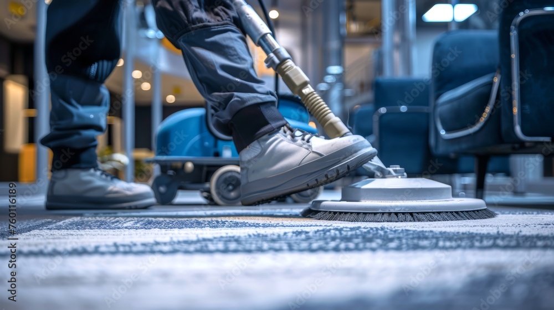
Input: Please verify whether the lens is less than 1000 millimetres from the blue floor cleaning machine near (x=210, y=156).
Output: No.
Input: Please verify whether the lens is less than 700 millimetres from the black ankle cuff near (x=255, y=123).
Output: No.
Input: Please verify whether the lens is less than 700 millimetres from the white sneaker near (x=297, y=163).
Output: No.
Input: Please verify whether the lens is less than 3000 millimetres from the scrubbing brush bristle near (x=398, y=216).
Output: Yes.
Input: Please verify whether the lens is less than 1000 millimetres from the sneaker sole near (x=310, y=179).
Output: No.
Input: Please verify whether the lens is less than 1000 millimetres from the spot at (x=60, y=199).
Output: No.
